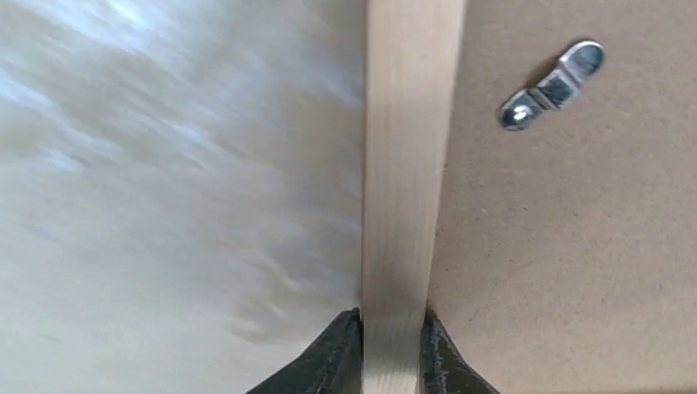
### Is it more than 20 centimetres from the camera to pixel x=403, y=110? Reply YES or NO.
NO

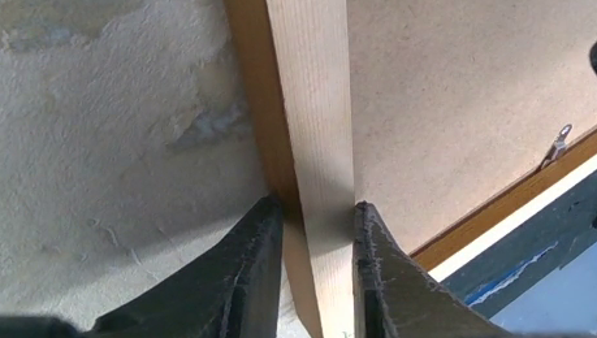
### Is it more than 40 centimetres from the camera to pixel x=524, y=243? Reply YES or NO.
NO

